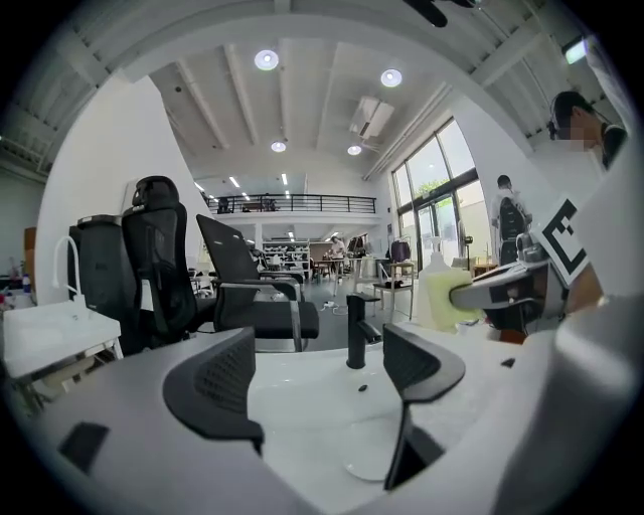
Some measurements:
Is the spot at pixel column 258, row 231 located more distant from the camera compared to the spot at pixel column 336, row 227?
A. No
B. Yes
A
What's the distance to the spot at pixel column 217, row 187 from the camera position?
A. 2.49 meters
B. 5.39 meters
B
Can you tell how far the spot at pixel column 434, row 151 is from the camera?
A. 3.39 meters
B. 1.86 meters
A
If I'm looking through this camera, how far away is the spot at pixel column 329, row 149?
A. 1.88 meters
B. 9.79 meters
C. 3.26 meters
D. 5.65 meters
D
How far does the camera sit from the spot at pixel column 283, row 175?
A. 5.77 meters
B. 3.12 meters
A
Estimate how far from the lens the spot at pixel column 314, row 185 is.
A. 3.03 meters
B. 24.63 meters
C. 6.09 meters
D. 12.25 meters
C
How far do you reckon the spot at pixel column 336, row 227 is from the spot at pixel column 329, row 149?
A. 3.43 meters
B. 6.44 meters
A
